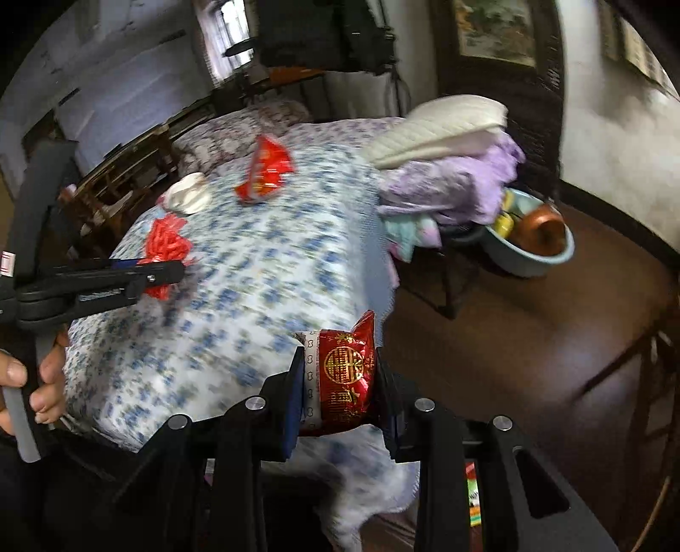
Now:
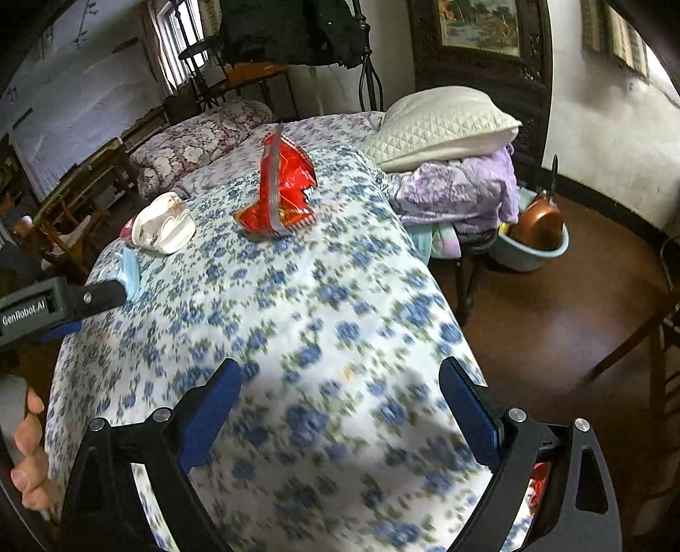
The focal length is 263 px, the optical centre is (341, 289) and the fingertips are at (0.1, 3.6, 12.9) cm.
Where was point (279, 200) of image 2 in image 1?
[258, 177]
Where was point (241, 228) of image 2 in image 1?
[239, 199]
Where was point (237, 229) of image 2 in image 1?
[237, 199]
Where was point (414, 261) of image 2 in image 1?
[330, 217]
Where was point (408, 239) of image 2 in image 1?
[338, 206]
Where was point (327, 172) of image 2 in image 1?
[308, 163]
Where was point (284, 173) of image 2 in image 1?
[270, 161]
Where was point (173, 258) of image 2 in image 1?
[192, 217]
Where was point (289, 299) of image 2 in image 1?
[248, 237]
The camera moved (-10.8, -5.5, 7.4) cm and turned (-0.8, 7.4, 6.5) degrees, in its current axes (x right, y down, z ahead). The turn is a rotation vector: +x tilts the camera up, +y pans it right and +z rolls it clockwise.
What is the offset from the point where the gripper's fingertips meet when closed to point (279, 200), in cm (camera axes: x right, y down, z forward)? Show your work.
Match in image 1: (258, 177)
Lens distortion: too large to triangulate
Depth by eye ≈ 20.7 cm
Right of the camera ≈ -5.1 cm
Down from the camera ≈ -7.5 cm
From the fingertips = (right, down, depth) − fingertips = (-5.1, -7.5, 20.7) − (0.1, 3.6, 12.9) = (-5.2, -11.1, 7.8) cm
Between the fingers? no
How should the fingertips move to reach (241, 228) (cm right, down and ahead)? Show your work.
Match in image 1: (239, 199)
Lens distortion: too large to triangulate
Depth by eye ≈ 26.2 cm
Right of the camera ≈ -10.7 cm
Down from the camera ≈ -6.6 cm
From the fingertips = (right, down, depth) − fingertips = (-10.7, -6.6, 26.2) − (0.1, 3.6, 12.9) = (-10.8, -10.2, 13.3) cm
Between the fingers? no
